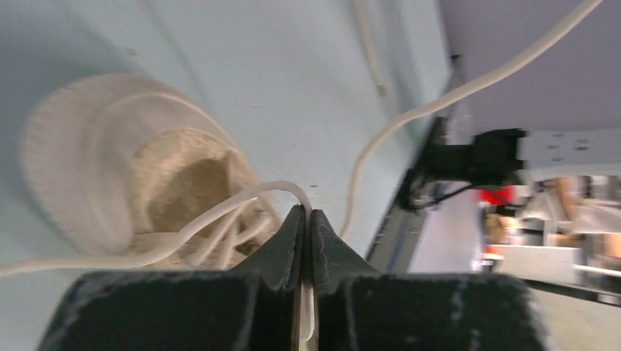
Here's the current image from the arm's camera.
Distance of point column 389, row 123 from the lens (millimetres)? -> It's roughly 449 millimetres from the lens.
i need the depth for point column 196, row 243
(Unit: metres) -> Approximately 0.16 metres.
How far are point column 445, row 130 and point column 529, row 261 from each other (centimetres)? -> About 395 centimetres apart.
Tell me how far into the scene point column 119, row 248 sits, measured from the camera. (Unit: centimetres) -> I'd say 15 centimetres.
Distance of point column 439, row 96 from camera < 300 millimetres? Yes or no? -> no
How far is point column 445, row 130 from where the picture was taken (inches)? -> Estimated at 24 inches.
